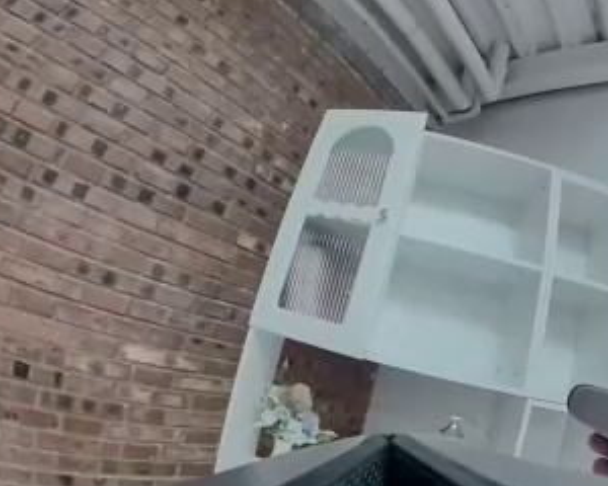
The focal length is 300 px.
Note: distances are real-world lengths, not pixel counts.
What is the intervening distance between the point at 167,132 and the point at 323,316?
686mm

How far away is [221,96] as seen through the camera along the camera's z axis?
3.218 ft

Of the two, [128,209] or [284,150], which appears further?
[284,150]

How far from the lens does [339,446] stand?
90 millimetres

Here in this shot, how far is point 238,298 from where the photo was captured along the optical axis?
3.294 ft

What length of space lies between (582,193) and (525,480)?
0.991 meters

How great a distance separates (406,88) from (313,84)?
0.596 metres

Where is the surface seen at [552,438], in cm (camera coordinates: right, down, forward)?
(74.9, 62.1, 62.5)

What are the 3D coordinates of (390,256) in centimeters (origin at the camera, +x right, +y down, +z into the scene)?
(19.7, 2.9, 68.8)

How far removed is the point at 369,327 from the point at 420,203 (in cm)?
55.4

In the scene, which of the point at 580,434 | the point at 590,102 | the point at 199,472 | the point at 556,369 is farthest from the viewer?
the point at 590,102

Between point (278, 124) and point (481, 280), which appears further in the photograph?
point (278, 124)

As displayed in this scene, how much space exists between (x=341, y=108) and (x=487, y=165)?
0.696 metres

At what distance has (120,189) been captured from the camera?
0.821 meters

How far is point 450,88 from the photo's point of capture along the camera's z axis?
1252mm

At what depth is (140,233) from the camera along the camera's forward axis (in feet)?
2.789

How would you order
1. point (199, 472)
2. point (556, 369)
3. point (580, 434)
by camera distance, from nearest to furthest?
1. point (580, 434)
2. point (556, 369)
3. point (199, 472)

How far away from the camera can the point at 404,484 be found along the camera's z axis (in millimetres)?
77

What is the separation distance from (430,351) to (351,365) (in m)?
0.520

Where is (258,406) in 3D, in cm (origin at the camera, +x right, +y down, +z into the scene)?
(-15.0, 46.1, 82.6)

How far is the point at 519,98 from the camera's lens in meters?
1.327

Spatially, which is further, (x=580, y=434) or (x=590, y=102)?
(x=590, y=102)

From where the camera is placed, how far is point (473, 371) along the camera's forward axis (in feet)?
2.527
